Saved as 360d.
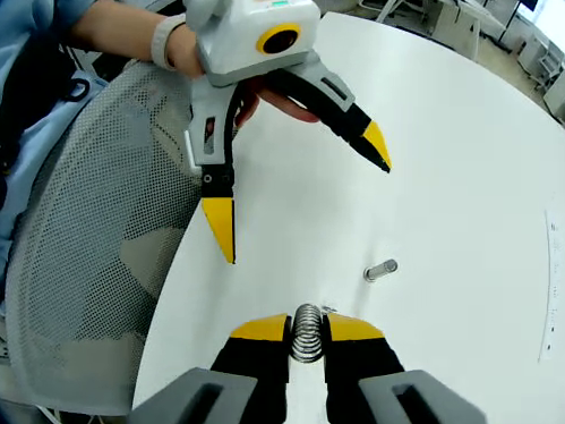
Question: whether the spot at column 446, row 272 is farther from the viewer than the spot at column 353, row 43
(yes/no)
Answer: No

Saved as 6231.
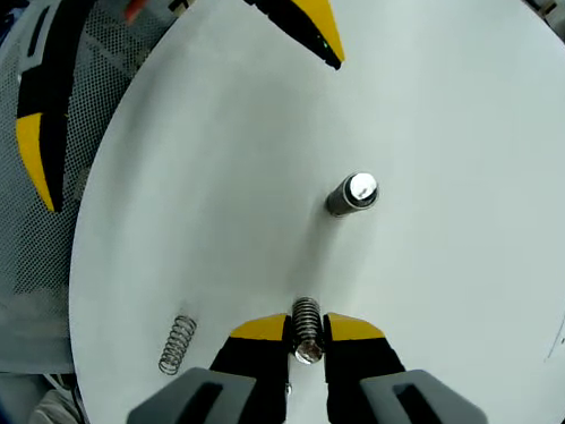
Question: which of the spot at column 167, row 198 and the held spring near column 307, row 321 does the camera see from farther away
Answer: The spot at column 167, row 198

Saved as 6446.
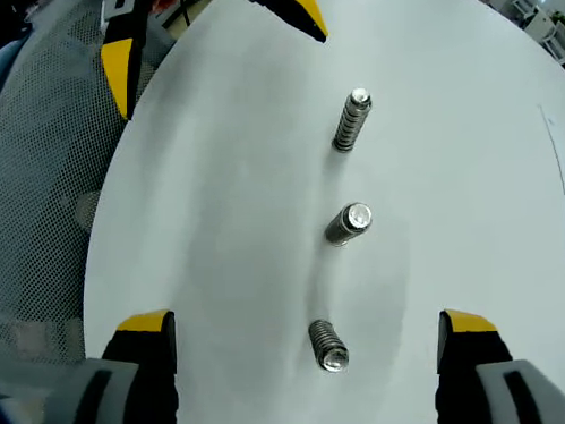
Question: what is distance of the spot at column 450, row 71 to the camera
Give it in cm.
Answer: Around 20.4 cm

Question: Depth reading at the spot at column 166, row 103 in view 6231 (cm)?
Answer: Around 16.6 cm

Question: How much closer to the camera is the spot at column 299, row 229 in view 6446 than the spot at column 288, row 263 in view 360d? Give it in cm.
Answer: 8.3 cm

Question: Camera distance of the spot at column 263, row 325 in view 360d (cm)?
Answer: Around 9.3 cm

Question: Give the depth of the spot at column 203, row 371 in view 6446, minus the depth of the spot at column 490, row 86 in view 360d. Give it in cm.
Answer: -23.2 cm

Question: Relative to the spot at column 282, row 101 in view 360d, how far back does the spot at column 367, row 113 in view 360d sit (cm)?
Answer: Around 13.3 cm

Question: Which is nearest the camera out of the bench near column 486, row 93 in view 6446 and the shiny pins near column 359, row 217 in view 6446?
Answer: The shiny pins

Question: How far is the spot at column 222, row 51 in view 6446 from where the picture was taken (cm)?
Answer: Around 21.4 cm

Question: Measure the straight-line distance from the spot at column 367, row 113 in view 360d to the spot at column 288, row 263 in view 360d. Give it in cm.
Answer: Around 25.2 cm

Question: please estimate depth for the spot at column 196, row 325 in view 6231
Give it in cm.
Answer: Around 15.1 cm

